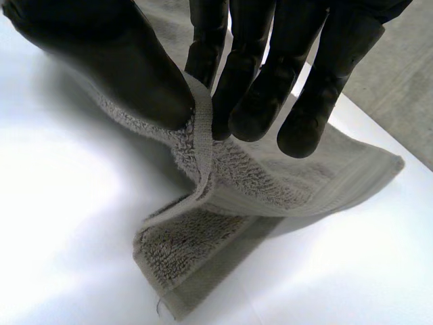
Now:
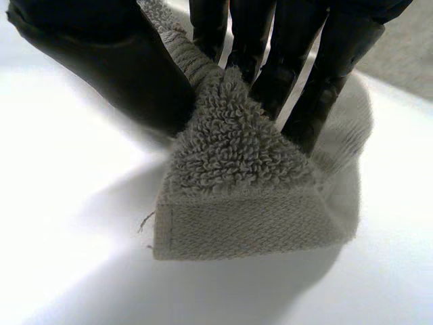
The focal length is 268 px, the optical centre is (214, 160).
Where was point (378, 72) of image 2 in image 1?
[426, 156]
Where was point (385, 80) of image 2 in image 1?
[430, 167]
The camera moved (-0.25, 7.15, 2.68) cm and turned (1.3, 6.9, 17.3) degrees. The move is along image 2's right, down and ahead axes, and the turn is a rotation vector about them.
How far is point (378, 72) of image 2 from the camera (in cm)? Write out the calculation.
Same point in image 1: (426, 156)
Lens distortion: small
Without the rotation = (426, 156) rotated by (-1.3, -6.9, -17.3) degrees = (369, 109)
Disparity in y = 109 - 72 = 37 px
Pixels from centre = 109 - 160 = -51 px
Depth = (focal length * move down - pixels from centre * move ahead) / disparity = (268 * 7.15 - (-51) * 2.68) / 37 = (1916.2 - (-136.68)) / 37 = 2052.88 / 37 = 55.5 cm
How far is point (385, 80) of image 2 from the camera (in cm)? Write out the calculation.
Same point in image 1: (430, 167)
Lens distortion: small
Without the rotation = (430, 167) rotated by (-1.3, -6.9, -17.3) degrees = (375, 118)
Disparity in y = 118 - 80 = 38 px
Pixels from centre = 118 - 160 = -42 px
Depth = (focal length * move down - pixels from centre * move ahead) / disparity = (268 * 7.15 - (-42) * 2.68) / 38 = (1916.2 - (-112.56)) / 38 = 2028.76 / 38 = 53.4 cm
